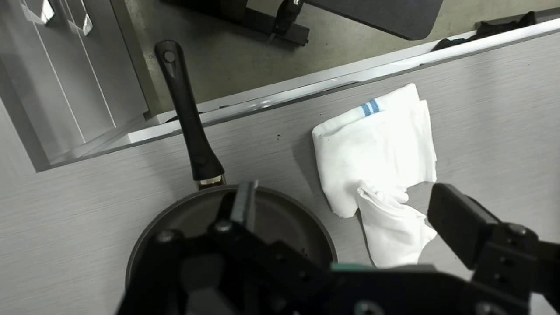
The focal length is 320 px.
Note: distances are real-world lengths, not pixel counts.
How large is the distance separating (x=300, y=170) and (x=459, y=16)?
4.321 ft

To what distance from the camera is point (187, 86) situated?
0.342 m

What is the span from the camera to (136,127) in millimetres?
1051

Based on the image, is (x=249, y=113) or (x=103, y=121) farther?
(x=103, y=121)

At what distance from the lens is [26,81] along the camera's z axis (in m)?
0.522

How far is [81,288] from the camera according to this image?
0.524 m

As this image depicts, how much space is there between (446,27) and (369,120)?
119.5 centimetres

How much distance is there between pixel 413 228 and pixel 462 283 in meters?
0.451

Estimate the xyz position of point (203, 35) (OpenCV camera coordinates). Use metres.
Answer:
(-0.314, -0.505, 1.315)

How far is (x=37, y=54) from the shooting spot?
58.3 centimetres

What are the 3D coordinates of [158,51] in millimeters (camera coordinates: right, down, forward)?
(-123, -108, 324)

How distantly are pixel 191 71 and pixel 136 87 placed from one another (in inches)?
9.82

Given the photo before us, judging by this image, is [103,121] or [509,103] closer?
[509,103]

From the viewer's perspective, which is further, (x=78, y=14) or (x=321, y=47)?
(x=321, y=47)

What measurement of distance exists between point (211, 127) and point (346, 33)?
110.0cm

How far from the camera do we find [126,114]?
3.256 feet

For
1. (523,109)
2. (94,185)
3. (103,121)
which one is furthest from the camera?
(103,121)

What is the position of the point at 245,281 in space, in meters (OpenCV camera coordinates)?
(-0.011, 0.038, 0.100)

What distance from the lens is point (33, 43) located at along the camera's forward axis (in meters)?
0.582

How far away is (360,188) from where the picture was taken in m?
0.502

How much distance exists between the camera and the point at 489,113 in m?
0.536

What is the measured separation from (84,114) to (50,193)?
280mm

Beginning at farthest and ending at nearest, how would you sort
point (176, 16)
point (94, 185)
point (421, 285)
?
point (176, 16)
point (94, 185)
point (421, 285)
